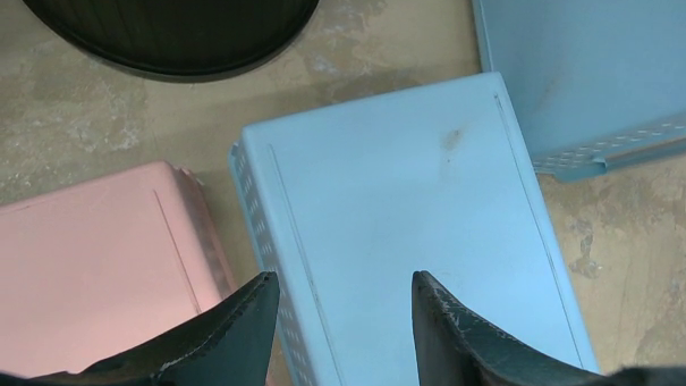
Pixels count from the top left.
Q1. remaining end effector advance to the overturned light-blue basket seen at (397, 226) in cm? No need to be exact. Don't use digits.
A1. ten centimetres

